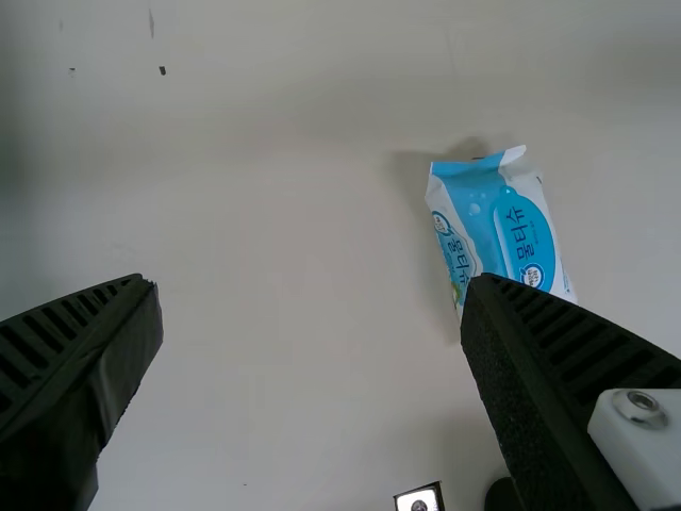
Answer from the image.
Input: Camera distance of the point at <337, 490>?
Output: 29.3 centimetres
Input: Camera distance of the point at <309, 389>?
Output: 29.5 centimetres
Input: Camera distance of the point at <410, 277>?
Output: 31.9 centimetres
